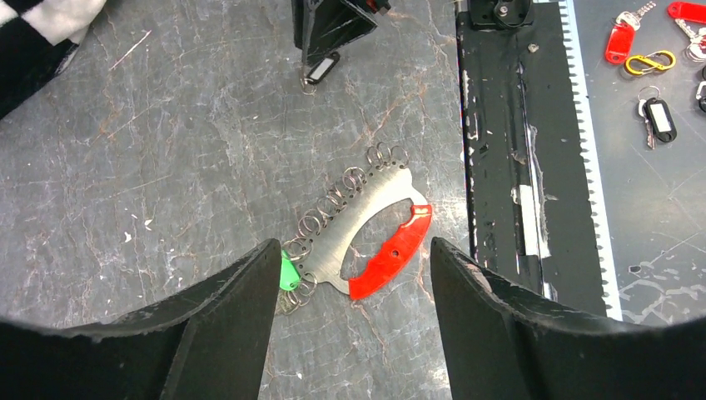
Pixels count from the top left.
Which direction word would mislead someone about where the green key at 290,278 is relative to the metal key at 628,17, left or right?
right
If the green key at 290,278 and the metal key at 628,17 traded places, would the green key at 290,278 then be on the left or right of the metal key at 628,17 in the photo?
right
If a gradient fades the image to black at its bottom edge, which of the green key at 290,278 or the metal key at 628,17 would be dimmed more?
the green key
